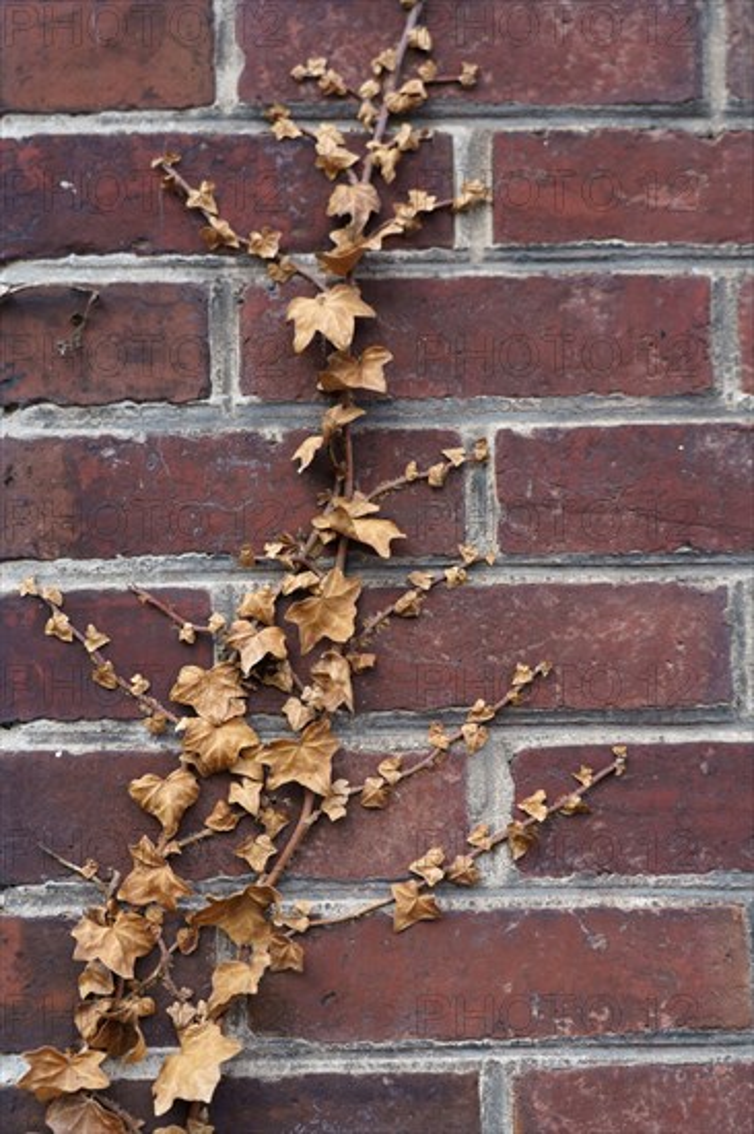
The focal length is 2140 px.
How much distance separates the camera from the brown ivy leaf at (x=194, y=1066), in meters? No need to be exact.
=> About 0.91 m.
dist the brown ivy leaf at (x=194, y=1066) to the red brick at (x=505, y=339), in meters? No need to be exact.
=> About 0.34 m.
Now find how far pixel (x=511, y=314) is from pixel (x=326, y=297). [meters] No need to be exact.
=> About 0.08 m.
